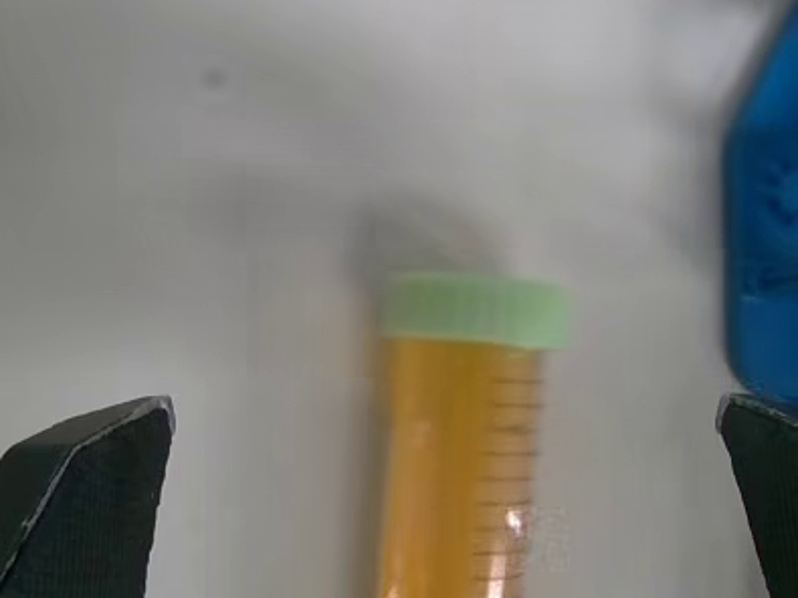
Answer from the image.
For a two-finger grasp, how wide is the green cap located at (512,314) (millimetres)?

About 11 millimetres.

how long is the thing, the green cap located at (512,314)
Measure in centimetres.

I'd put the green cap located at (512,314) at 3.5 centimetres.

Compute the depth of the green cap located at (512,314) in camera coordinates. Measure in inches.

Roughly 5.8 inches.

